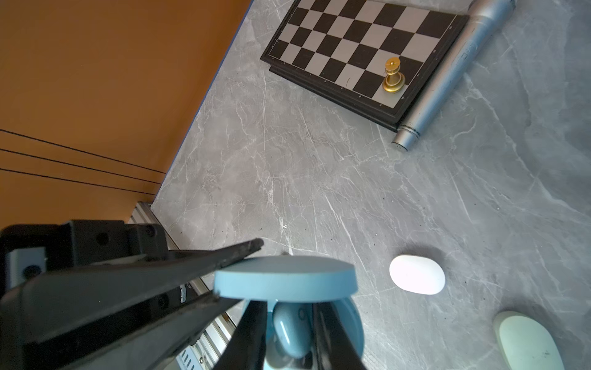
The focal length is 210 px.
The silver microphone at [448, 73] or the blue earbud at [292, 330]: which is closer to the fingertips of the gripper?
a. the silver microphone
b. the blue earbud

b

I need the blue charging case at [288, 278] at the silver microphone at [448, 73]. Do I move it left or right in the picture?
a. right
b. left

a

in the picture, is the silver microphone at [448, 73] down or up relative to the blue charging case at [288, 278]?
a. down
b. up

b

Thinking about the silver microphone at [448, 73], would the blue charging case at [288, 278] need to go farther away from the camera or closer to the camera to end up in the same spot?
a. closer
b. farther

b

